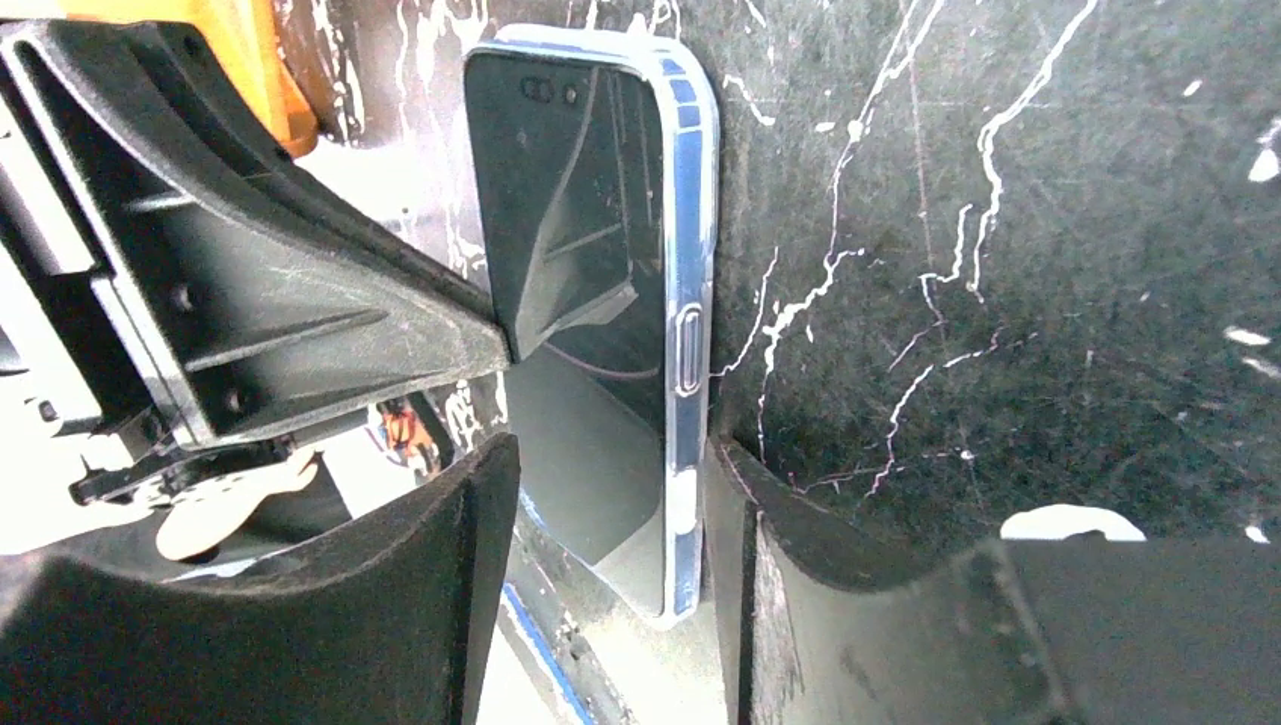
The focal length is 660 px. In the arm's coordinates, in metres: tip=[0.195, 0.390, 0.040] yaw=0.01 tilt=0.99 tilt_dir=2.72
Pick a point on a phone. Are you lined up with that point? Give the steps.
Phone: at (574, 302)
Spot straight below the gripper: (636, 434)
Offset right in the picture: about -0.021 m
Offset up in the picture: about 0.027 m
Picture right, in the arm's axes = (cos(yaw), sin(yaw)) = (cos(0.01), sin(0.01)) = (1.000, 0.010)
Picture up, in the arm's axes = (-sin(yaw), cos(yaw)) = (-0.010, 1.000)
Move = offset right * picture right + offset up * picture up = -0.021 * (1.000, 0.010) + 0.027 * (-0.010, 1.000) = (-0.021, 0.027) m
Goal = tip + move = (0.195, 0.390) + (-0.021, 0.027) = (0.174, 0.417) m
Distance to move = sqrt((-0.021)^2 + 0.027^2) = 0.034 m
Lined up (within 0.02 m)? 0.034 >= 0.02, so no
